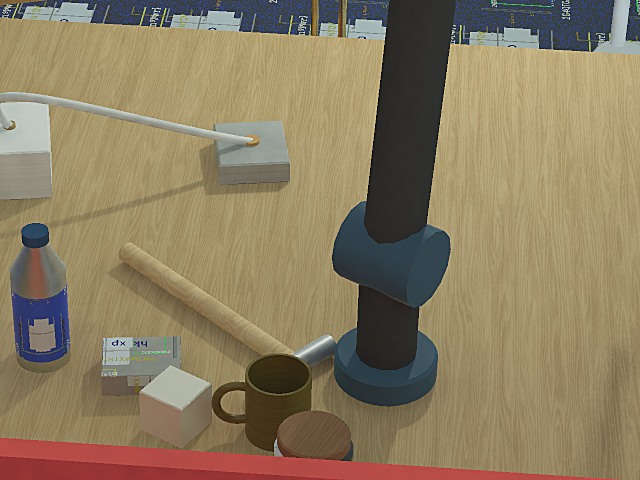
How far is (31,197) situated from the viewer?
264.0cm

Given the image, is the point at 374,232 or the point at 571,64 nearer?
the point at 374,232

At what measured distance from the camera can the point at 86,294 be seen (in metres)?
2.482

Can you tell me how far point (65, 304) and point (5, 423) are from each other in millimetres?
149

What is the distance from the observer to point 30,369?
235.9 centimetres

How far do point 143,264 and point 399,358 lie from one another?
0.366 metres

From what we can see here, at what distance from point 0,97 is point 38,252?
0.357 meters

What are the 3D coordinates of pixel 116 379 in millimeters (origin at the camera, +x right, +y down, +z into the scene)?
(-227, 155, 2316)

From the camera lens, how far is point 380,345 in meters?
2.303

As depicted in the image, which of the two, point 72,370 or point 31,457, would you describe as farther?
point 72,370

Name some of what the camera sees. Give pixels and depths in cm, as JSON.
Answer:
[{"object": "jar", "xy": [314, 437], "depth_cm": 212.2}, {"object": "box", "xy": [136, 362], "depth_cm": 233.3}]

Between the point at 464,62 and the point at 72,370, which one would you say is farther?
the point at 464,62

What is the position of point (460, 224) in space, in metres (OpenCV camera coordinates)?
(0.177, -0.020, 2.618)

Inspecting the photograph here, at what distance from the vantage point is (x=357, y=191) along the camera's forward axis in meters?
2.673

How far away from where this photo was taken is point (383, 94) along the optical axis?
215.7cm

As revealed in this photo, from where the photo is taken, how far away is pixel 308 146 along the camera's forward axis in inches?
108.55

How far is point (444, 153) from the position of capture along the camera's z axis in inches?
108.30

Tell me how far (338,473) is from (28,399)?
35.15 inches
